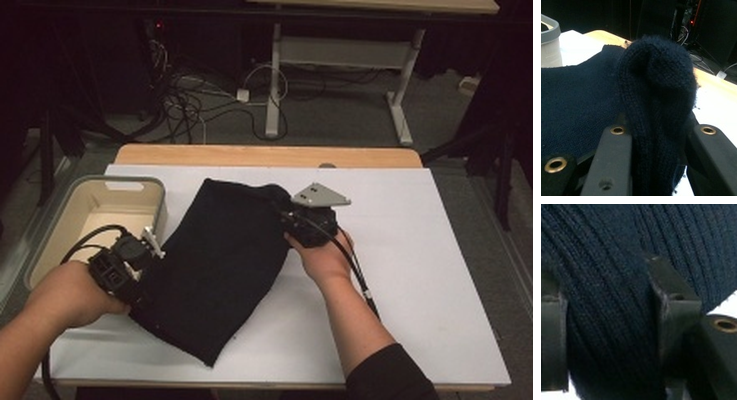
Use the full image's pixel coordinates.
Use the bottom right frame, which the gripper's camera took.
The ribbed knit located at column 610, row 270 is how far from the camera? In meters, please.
approximately 0.09m
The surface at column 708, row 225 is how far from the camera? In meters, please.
approximately 0.13m
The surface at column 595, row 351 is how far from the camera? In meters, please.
approximately 0.09m
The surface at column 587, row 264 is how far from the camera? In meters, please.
approximately 0.09m
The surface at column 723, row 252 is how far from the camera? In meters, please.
approximately 0.14m
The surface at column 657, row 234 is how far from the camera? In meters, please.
approximately 0.12m
